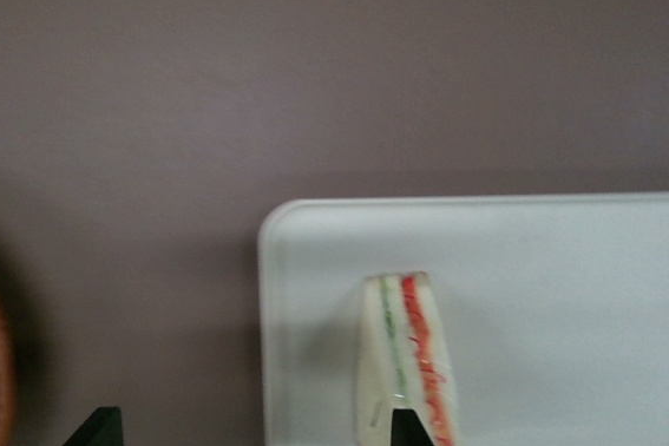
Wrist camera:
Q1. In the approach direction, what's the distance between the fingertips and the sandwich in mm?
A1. The sandwich: 143 millimetres.

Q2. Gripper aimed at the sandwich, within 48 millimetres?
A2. no

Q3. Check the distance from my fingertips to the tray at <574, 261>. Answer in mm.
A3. approx 312 millimetres

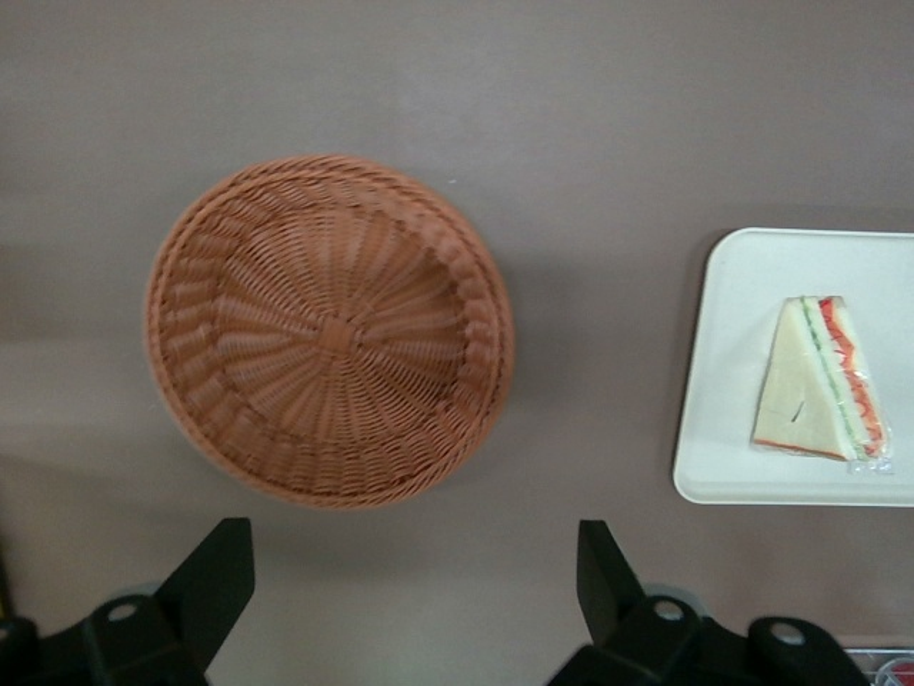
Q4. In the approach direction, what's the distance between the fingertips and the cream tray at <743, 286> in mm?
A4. The cream tray at <743, 286>: 335 millimetres.

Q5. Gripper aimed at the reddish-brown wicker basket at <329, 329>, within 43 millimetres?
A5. no

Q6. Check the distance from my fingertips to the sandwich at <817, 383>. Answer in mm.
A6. approx 414 millimetres

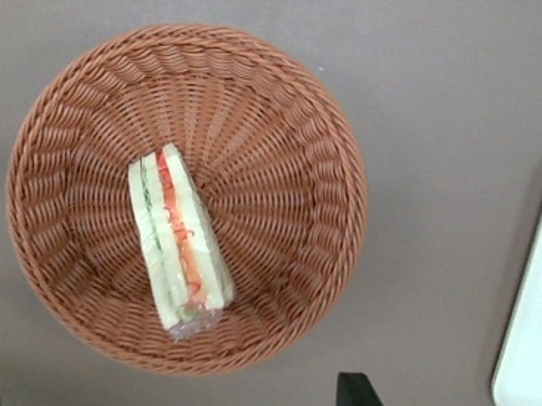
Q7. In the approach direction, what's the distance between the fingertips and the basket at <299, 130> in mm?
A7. The basket: 337 millimetres.

